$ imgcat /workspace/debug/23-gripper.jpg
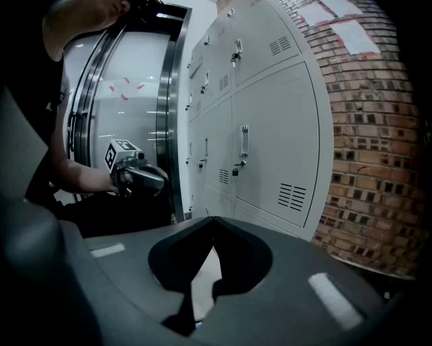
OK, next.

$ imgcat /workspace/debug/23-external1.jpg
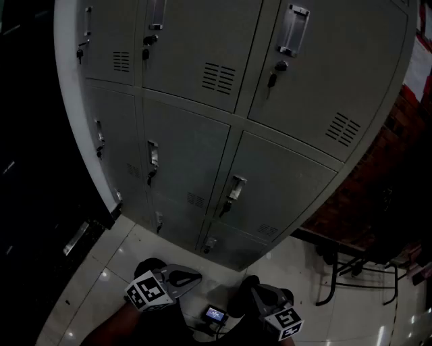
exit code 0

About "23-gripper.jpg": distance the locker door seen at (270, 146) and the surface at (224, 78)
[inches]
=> 17.1 in
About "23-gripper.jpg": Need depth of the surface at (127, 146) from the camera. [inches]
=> 9.6 in
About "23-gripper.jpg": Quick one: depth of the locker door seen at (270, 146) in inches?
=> 11.1 in
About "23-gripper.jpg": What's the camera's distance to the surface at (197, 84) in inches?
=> 27.0 in
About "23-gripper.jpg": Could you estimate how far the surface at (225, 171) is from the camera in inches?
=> 18.9 in
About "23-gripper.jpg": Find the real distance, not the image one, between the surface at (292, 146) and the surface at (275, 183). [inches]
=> 4.6 in
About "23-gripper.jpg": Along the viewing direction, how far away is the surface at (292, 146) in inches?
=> 8.9 in
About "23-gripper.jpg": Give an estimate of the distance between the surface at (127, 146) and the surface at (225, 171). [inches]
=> 15.6 in
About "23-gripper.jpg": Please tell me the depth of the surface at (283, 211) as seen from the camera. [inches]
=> 10.2 in
